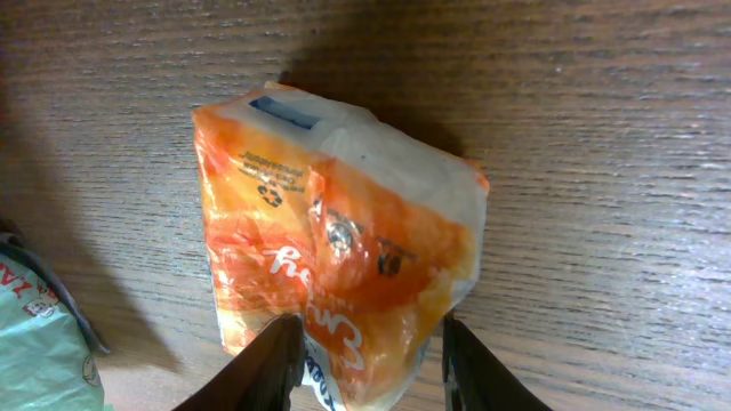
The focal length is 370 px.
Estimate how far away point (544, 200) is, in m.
0.076
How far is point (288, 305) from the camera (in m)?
0.079
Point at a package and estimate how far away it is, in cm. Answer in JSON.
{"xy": [344, 209], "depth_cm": 5.8}
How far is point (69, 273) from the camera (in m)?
0.149
